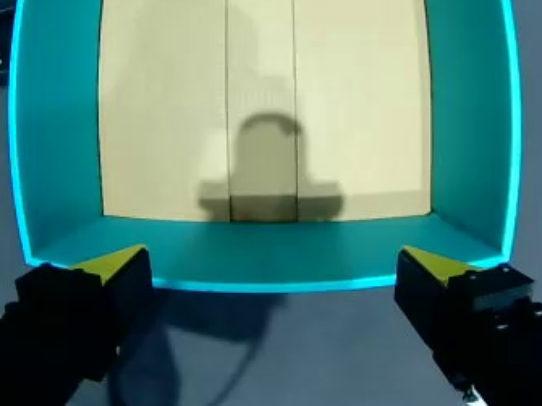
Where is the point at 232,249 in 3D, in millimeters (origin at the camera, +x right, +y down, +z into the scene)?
(-31, 38, 273)

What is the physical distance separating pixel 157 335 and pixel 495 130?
16.32 inches

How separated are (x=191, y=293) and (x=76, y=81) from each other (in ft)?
0.829

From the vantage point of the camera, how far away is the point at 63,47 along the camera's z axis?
0.246m

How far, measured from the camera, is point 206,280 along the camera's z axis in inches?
8.55

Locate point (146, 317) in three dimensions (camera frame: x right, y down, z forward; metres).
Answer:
(-0.149, 0.145, 0.383)

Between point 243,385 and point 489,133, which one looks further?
point 243,385

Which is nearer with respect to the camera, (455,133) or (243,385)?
(455,133)

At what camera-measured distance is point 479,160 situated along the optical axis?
0.241m

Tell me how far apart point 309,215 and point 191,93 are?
0.555ft

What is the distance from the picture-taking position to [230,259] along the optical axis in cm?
25.3

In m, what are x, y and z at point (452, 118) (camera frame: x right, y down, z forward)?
(0.169, -0.072, 0.281)

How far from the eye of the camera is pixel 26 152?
0.708 ft

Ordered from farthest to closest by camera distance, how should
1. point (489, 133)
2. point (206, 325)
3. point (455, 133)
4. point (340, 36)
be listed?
point (206, 325) > point (340, 36) > point (455, 133) > point (489, 133)

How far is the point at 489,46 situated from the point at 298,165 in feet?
0.678

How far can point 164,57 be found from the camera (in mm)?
310

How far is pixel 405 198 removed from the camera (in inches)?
13.37

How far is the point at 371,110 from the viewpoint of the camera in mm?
320

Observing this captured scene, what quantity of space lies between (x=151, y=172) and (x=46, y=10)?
7.49 inches

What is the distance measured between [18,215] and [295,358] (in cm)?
33.1

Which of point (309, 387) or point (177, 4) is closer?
point (177, 4)

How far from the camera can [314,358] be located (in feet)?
1.284

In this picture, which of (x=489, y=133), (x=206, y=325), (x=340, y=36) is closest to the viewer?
(x=489, y=133)
